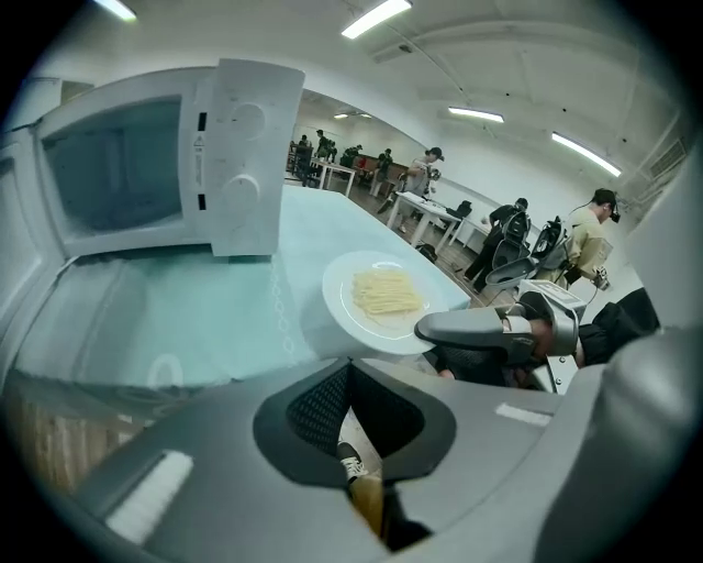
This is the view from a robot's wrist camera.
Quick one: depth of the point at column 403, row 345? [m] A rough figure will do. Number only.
0.14
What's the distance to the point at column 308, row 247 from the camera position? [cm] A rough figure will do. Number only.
31
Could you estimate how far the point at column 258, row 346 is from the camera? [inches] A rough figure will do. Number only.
6
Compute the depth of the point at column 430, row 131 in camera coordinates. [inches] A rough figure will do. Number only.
139
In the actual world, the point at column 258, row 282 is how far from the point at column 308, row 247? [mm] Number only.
130
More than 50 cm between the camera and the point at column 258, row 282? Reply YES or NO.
NO.
